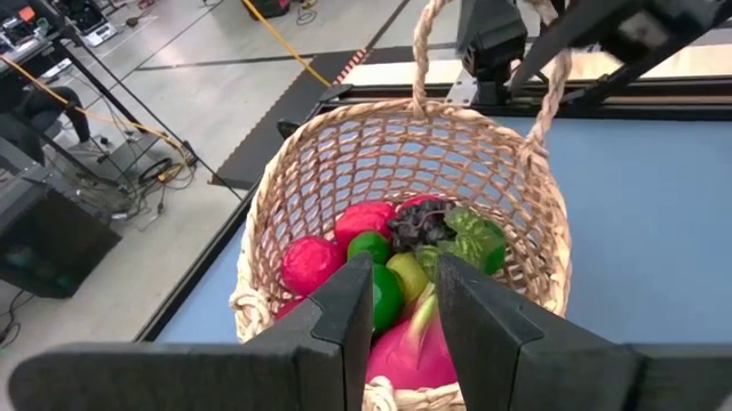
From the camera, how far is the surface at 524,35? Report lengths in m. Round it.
around 0.53 m
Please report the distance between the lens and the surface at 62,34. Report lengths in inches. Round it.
around 90 in
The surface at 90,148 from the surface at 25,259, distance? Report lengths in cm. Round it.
around 124 cm
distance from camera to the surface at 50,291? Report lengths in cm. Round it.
around 206 cm
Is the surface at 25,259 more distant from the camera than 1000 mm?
yes
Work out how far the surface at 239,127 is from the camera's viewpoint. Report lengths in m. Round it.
around 2.77 m
